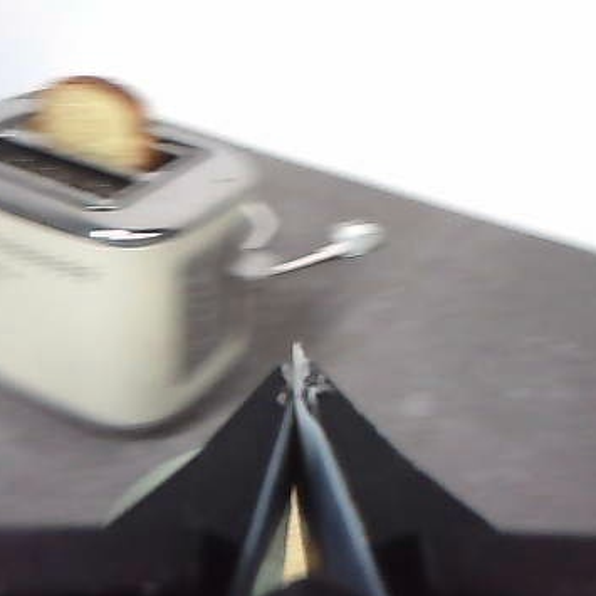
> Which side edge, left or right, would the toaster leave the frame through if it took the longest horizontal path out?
Right.
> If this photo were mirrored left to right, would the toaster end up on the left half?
No.
